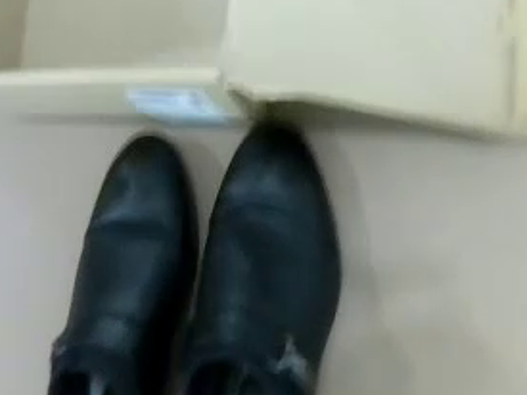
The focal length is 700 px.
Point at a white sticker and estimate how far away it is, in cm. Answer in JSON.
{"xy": [175, 104], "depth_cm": 43.9}
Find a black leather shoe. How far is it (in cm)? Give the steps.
Position in the image: (269, 277)
Endpoints: (193, 317), (325, 342)
Apparent size = sqrt((325 - 193)^2 + (342 - 317)^2) = 134 px
Actual size: about 8.6 cm
Distance = focal length * actual size / apparent size = 700 * 8.6 / 134 = 44.9 cm
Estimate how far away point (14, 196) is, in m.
0.555
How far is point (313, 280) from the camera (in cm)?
43.6
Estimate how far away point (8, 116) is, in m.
0.553
